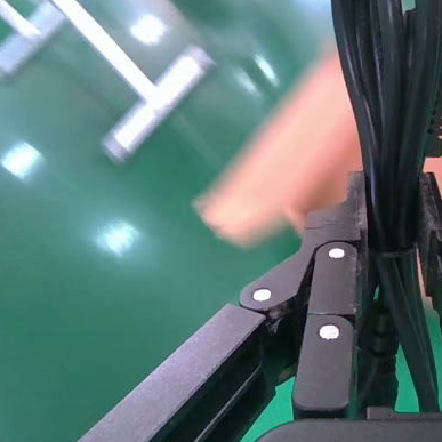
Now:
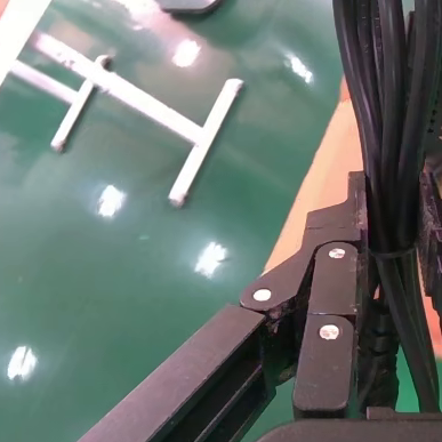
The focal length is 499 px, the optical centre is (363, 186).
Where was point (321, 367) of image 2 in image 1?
on the gripper
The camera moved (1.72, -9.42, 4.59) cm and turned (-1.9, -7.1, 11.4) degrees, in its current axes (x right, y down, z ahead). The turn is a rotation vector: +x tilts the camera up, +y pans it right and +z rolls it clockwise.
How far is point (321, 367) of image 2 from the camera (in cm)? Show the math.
Same point in image 1: it moves with the camera, so can't triangulate
Depth by eye ≈ 8.8 cm
